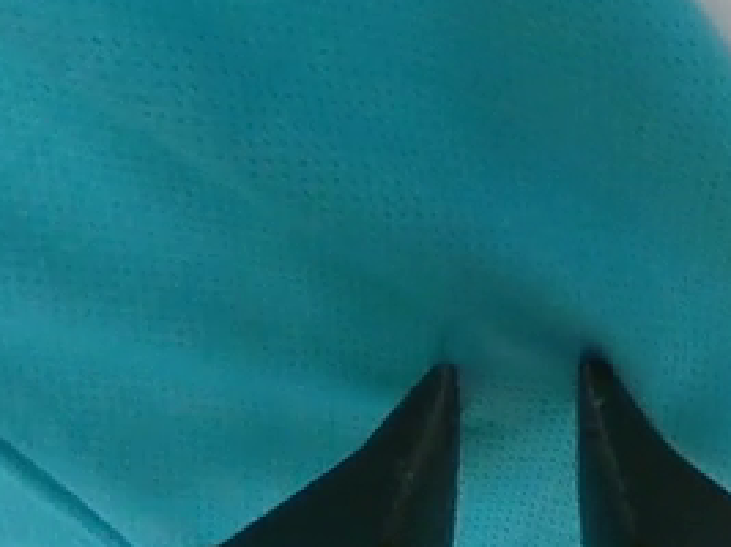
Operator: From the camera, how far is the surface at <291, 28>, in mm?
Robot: Around 122mm.
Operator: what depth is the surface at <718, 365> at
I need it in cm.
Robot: About 14.0cm.
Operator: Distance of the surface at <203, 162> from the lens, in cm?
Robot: About 13.3cm.
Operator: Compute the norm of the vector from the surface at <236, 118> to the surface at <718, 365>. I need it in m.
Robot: It's about 0.070m.
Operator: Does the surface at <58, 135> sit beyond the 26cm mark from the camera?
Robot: no
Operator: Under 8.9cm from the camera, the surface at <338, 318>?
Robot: no
